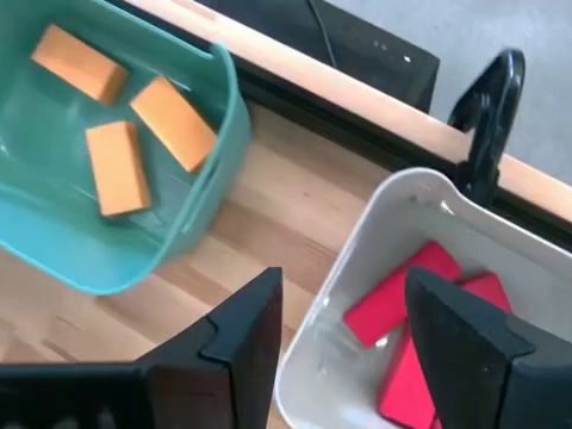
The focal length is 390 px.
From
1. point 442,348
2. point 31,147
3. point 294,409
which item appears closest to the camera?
point 442,348

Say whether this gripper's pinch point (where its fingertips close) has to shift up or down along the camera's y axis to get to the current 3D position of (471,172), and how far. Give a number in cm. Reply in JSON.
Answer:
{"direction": "up", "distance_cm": 4.3}

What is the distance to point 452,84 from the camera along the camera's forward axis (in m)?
1.047

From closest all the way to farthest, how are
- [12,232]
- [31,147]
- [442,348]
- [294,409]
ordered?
[442,348]
[294,409]
[12,232]
[31,147]

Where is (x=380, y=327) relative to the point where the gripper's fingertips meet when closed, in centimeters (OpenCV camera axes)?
(4.2, 5.1, 12.9)

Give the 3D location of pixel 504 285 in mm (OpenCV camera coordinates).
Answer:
(140, 45, 237)

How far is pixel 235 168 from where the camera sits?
258mm

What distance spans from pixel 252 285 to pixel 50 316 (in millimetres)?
274

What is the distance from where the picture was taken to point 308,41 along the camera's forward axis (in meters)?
0.634

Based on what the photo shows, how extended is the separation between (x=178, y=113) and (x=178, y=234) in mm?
86

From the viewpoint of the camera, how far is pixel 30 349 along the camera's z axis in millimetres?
302

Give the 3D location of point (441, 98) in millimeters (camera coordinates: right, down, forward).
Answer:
(435, -325, 1051)

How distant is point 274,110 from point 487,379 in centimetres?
22.5

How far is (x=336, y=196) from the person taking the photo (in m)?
0.262

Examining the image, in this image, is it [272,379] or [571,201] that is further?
[571,201]

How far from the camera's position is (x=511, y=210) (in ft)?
0.739

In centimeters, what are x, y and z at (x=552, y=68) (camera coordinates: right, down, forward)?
(72.6, -39.9, 100.0)

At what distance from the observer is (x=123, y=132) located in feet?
0.885

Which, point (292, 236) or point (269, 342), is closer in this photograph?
point (269, 342)

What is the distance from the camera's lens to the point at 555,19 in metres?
1.003

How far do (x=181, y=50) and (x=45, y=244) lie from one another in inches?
5.41

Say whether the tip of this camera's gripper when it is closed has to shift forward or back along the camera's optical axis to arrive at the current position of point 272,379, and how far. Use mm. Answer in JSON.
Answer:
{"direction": "back", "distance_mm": 18}

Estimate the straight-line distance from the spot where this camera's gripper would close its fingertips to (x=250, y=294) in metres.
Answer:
0.033

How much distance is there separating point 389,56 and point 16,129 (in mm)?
516

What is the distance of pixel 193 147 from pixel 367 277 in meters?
0.141

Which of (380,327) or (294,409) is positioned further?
(380,327)

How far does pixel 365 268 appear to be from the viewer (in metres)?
0.258
